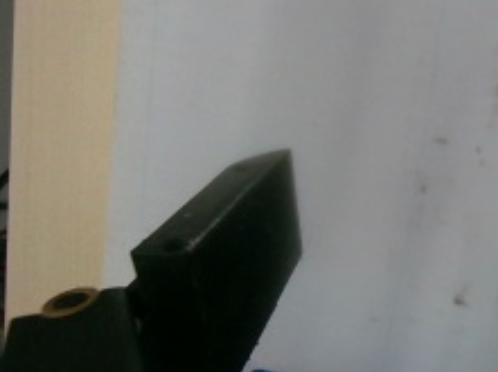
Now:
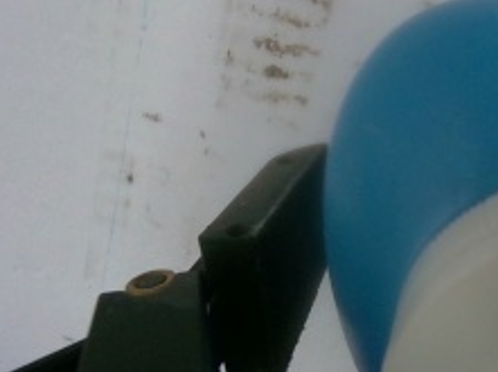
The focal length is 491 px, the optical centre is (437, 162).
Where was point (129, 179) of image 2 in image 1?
[422, 190]
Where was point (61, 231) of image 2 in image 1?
[371, 234]
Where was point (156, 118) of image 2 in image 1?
[443, 141]
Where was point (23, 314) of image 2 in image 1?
[340, 302]
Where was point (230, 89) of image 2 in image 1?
out of view
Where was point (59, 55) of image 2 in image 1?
[373, 102]
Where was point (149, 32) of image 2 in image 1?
[439, 78]
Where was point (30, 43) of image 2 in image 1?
[353, 97]
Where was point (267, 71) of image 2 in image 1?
out of view
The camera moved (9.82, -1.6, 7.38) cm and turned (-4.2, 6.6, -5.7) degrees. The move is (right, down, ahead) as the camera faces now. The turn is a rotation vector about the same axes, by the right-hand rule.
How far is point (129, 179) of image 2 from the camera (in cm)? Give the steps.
Same point in image 1: (422, 190)
Lens distortion: small
Corrected for the turn = (422, 190) rotated by (4.2, -6.6, 5.7) degrees = (364, 150)
Parallax in x = 364 - 129 = 235 px
Pixels from centre = 364 - 437 = -73 px
Depth = (focal length * move right - pixels from centre * move ahead) / parallax = (491 * 9.82 - (-73) * 7.38) / 235 = (4821.62 - (-538.74)) / 235 = 5360.36 / 235 = 22.8 cm
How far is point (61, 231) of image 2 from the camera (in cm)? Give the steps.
Same point in image 1: (371, 234)
Lens distortion: small
Corrected for the turn = (371, 234) rotated by (4.2, -6.6, 5.7) degrees = (308, 189)
Parallax in x = 308 - 61 = 247 px
Pixels from centre = 308 - 437 = -129 px
Depth = (focal length * move right - pixels from centre * move ahead) / parallax = (491 * 9.82 - (-129) * 7.38) / 247 = (4821.62 - (-952.02)) / 247 = 5773.64 / 247 = 23.4 cm
